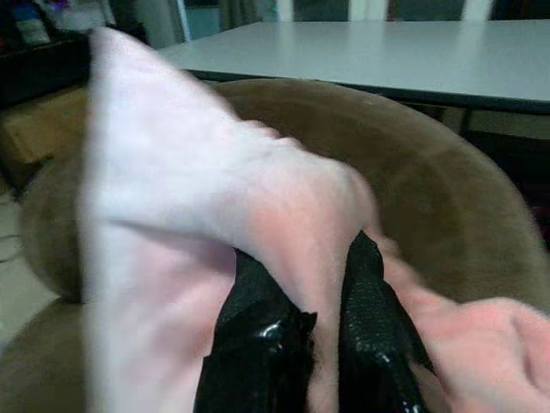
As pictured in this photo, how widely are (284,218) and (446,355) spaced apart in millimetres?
56

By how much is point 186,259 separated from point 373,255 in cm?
6.3

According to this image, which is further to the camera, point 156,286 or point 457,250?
point 457,250

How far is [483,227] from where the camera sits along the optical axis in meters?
0.365

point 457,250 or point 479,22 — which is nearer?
point 457,250

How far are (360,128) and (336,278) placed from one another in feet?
1.581

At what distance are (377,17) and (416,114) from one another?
0.832 meters

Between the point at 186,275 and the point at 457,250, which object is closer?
the point at 186,275

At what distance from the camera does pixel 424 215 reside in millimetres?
411

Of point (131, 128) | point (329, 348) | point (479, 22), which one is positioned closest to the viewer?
point (329, 348)

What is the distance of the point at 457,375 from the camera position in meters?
0.080

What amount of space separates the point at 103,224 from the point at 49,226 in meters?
0.611

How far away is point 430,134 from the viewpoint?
1.538ft

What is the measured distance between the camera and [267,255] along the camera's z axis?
6.2cm

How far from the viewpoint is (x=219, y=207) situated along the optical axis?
3.09 inches

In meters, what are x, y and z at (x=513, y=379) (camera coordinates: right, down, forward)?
(0.051, 0.038, 0.075)

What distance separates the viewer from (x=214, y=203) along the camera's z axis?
0.270ft

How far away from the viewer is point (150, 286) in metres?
0.111

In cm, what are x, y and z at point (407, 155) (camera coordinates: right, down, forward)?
(17.3, -6.4, 46.0)

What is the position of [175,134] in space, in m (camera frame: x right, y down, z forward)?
(-0.040, -0.028, 0.140)

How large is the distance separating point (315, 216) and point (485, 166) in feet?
1.428

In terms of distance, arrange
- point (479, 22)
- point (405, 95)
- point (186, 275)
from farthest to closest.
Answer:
point (479, 22)
point (405, 95)
point (186, 275)

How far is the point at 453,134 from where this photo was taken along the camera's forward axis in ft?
1.553
